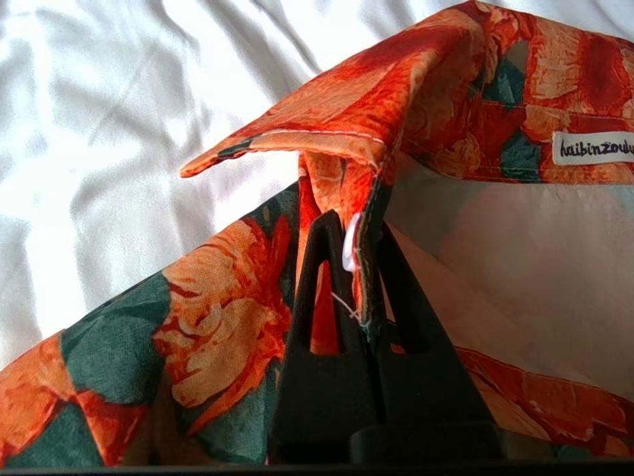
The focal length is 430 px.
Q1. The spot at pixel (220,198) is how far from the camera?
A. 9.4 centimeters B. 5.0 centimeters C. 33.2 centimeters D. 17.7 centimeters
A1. D.

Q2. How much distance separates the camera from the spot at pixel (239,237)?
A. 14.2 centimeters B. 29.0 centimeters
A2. A.

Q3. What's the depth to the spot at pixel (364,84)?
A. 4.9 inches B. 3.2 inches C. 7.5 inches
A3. A.

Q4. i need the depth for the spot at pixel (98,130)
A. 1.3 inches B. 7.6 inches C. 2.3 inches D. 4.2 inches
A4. B.

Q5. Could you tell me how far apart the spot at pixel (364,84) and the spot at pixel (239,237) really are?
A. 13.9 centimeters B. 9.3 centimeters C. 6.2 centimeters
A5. C.

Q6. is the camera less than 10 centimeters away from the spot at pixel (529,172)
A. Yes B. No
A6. B.

